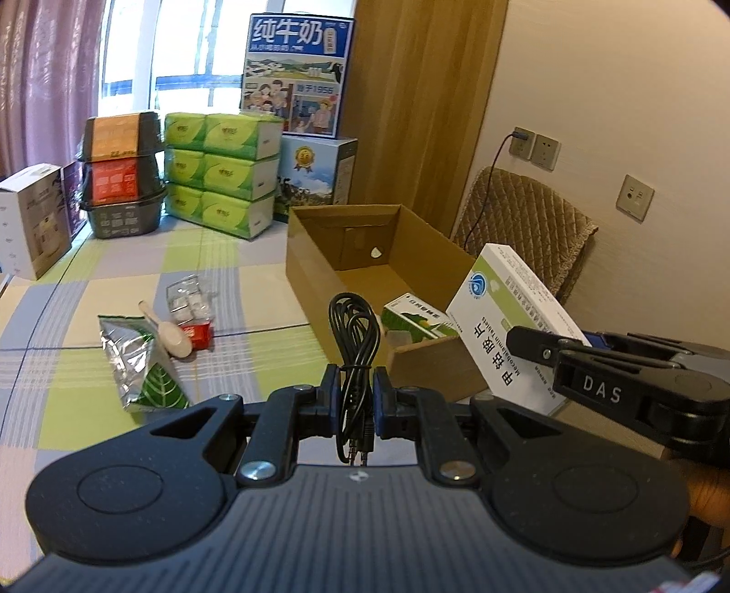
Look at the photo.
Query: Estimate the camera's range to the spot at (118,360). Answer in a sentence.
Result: The image puts the spot at (118,360) at a depth of 331 mm.
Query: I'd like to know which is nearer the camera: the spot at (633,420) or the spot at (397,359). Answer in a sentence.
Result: Of the spot at (633,420) and the spot at (397,359), the camera is closer to the spot at (633,420).
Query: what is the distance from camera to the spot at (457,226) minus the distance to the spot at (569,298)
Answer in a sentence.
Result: With the spot at (569,298) set to zero depth, the spot at (457,226) sits at 337 mm.
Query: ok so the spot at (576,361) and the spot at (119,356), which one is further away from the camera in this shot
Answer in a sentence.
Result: Of the spot at (576,361) and the spot at (119,356), the more remote from the camera is the spot at (119,356).
